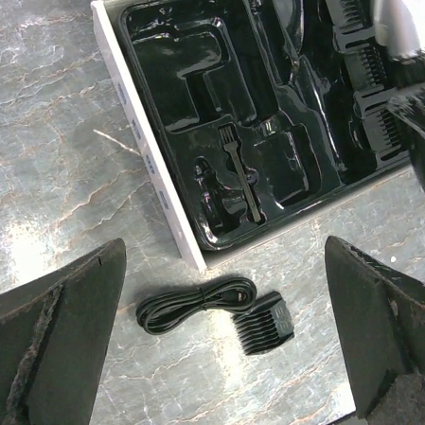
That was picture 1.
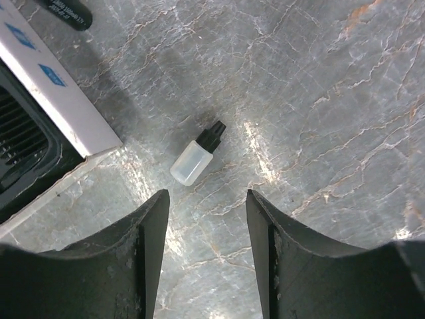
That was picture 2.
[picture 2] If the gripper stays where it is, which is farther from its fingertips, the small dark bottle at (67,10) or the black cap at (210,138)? the small dark bottle
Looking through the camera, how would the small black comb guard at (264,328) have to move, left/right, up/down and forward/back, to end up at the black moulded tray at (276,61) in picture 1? right: 0.7 cm / up: 24.2 cm / back: 3.5 cm
